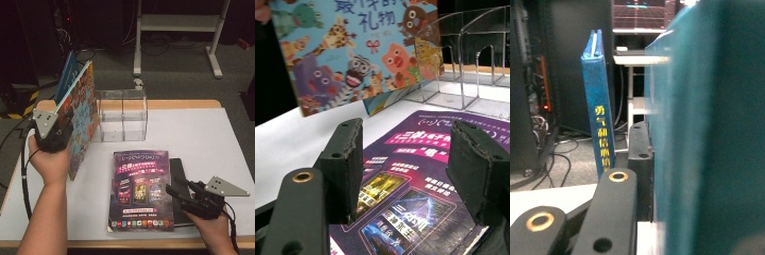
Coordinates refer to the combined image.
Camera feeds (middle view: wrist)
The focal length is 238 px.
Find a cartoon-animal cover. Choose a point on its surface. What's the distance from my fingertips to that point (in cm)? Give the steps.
Where the fingertips would meet: pixel (406, 144), depth ~ 11.2 cm
Cartoon-animal cover: pixel (357, 51), depth ~ 38.0 cm
Ahead = object depth - fingertip depth = 38.0 - 11.2 = 26.8 cm
Right of the fingertips ~ -5.6 cm
Down from the fingertips ~ -13.3 cm
Straight-line distance = sqrt(ahead**2 + right**2 + down**2) = sqrt(26.8**2 + (-5.6)**2 + (-13.3)**2) = 30.4 cm
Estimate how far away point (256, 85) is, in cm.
96.3
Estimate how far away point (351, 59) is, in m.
0.378
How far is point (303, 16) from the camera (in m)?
0.328
